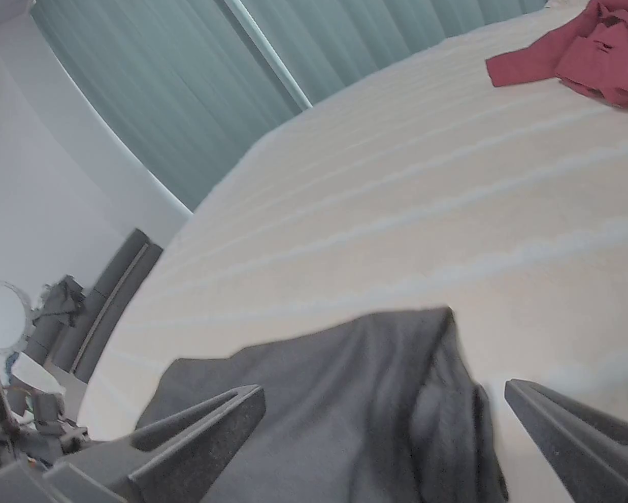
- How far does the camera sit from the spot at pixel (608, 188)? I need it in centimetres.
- ~10.2 cm
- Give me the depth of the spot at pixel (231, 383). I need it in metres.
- ~0.200 m
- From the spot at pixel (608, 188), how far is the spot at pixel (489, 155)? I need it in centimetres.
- ~11.5 cm
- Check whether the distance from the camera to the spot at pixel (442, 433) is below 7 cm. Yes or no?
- No
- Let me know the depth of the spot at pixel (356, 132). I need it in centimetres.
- ~47.9 cm
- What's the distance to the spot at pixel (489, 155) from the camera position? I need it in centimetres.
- ~20.2 cm
